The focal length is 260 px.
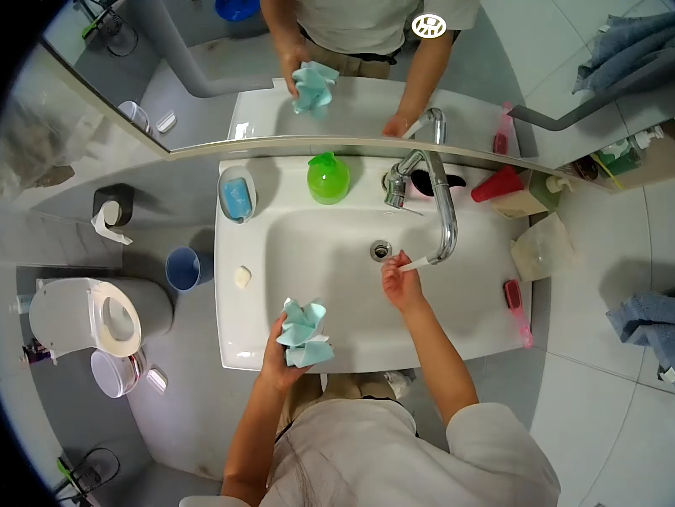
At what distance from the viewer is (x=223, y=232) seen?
539 mm

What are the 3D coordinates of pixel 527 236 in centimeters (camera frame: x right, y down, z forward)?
(47.3, -4.5, 52.1)

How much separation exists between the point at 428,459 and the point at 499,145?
0.727m

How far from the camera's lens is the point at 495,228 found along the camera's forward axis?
55.8cm

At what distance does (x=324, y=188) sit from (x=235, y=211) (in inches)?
7.26

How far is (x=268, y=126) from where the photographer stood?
1.840ft

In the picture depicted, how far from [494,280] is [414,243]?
252 mm

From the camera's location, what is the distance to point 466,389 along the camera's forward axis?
351 millimetres

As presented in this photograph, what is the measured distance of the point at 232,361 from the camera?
535mm

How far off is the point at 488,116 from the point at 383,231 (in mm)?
461

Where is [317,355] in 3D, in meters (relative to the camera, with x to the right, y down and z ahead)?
(-0.039, 0.177, 0.430)

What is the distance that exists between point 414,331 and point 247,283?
1.189 ft

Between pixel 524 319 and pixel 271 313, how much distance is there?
62.7 centimetres

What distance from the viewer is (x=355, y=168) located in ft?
1.805

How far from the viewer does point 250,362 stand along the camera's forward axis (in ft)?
1.778

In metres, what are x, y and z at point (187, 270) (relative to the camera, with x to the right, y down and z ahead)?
(-0.751, 0.077, 1.130)

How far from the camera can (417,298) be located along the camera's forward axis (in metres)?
0.484

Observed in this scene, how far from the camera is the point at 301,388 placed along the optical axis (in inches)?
24.80
